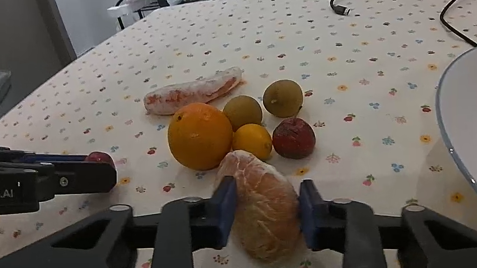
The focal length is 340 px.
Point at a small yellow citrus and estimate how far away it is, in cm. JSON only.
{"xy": [254, 140], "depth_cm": 19.5}
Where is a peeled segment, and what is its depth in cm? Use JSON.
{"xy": [266, 227], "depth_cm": 12.2}
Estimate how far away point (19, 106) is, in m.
0.36
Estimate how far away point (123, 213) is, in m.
0.08
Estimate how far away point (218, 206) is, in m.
0.10
